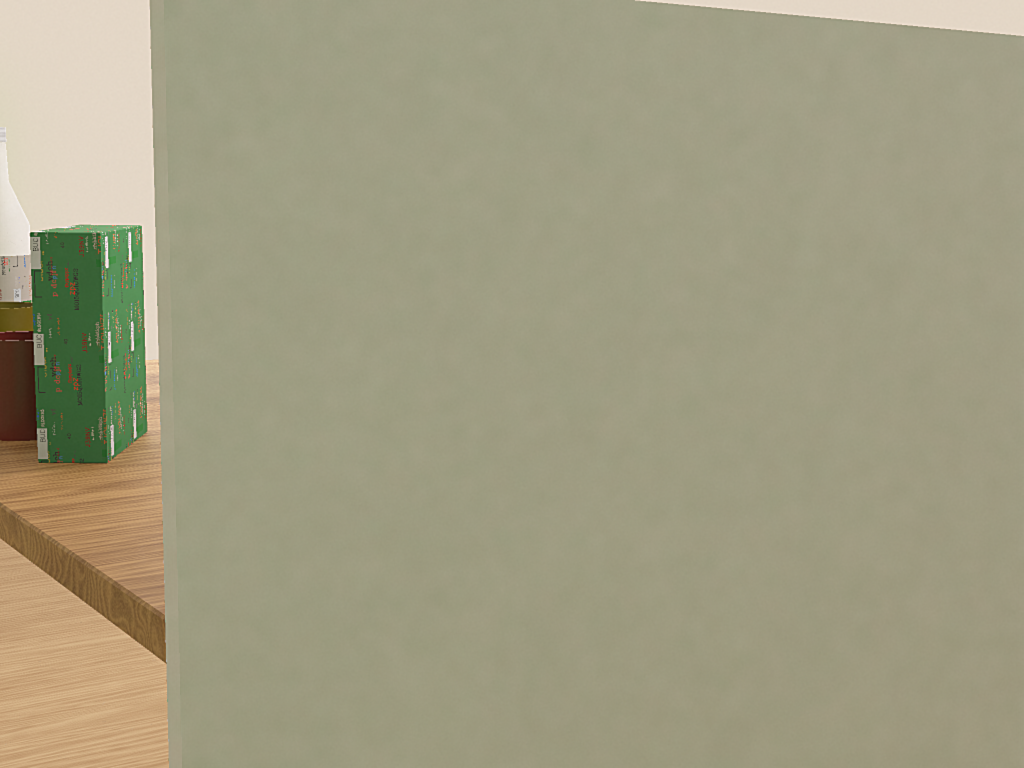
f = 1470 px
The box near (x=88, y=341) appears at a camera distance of 4.2 feet.
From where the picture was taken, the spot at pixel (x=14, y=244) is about 5.7 feet away.
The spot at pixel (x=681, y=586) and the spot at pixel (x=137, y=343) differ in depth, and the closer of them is the spot at pixel (x=681, y=586).
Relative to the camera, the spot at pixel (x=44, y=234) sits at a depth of 4.1 feet.
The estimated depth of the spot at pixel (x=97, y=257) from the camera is 4.2 feet.
